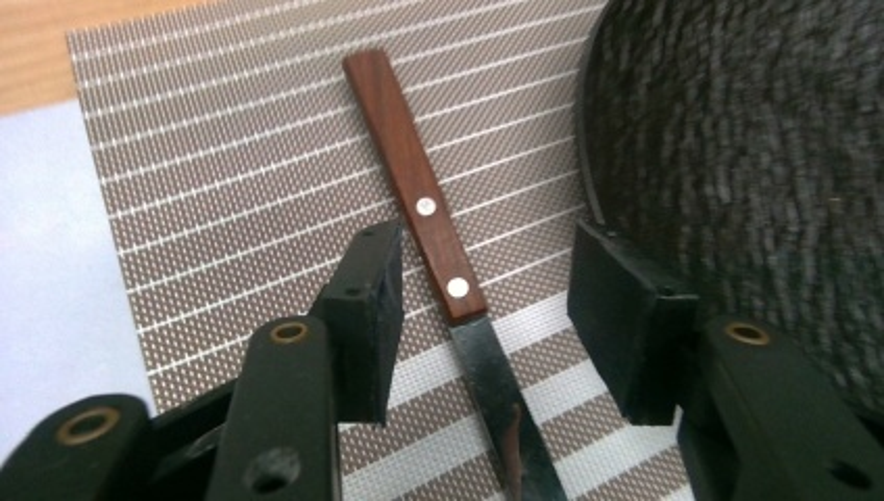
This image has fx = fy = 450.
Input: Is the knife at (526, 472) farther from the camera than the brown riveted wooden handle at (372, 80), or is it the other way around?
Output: brown riveted wooden handle
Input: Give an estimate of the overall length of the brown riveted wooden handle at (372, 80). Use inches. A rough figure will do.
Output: 4
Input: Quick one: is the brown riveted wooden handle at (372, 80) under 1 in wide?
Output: yes
